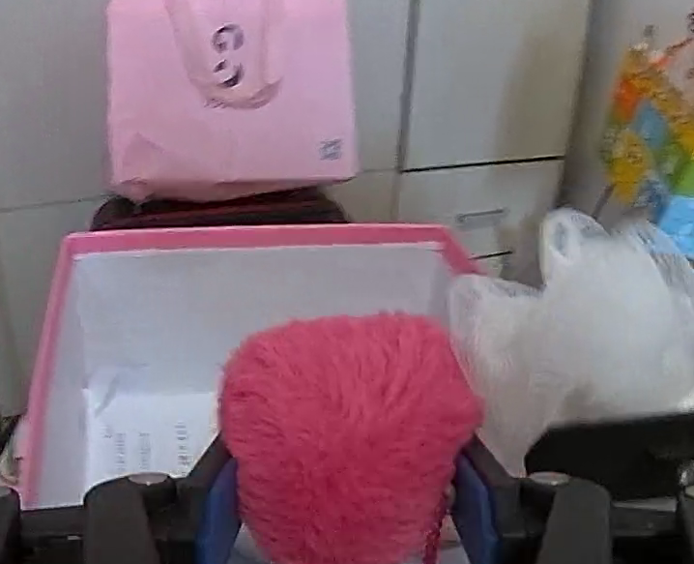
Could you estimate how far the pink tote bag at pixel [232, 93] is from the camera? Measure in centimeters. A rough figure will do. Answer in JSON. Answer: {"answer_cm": 88}
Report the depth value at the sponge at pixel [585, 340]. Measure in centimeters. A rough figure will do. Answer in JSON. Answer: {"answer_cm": 14}
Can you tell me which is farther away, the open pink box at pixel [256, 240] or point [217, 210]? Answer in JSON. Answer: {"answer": "point [217, 210]"}
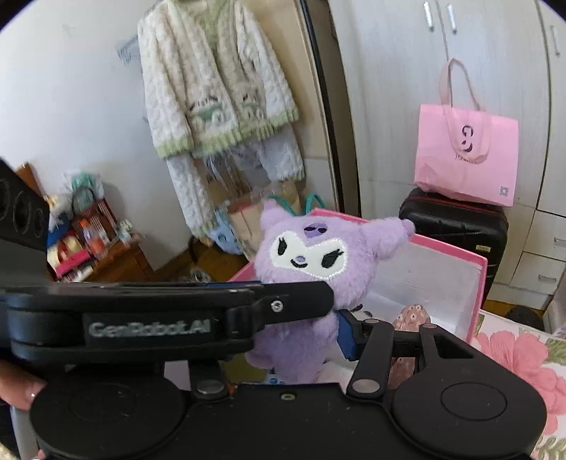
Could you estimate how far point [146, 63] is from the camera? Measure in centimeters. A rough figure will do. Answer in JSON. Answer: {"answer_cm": 59}
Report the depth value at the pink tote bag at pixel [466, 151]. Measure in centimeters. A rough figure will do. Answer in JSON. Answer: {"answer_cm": 57}
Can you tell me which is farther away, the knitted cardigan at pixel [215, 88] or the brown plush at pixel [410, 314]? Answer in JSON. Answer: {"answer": "knitted cardigan"}
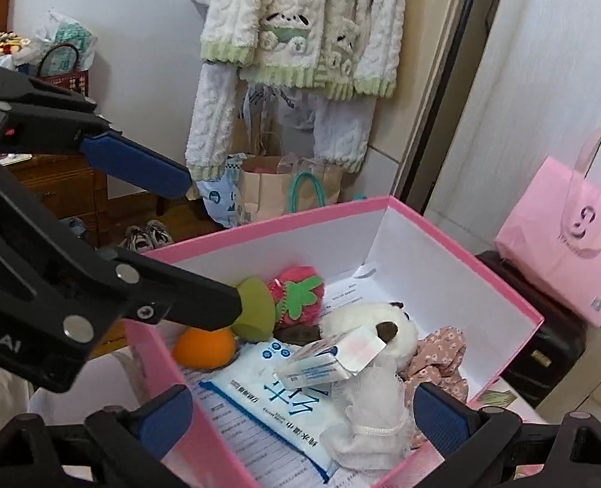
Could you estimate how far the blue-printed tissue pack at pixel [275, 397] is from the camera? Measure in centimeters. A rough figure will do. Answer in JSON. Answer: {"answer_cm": 29}
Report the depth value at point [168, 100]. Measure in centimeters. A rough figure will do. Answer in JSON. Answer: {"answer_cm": 143}
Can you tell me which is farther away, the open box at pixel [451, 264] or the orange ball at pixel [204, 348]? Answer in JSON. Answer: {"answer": "open box"}
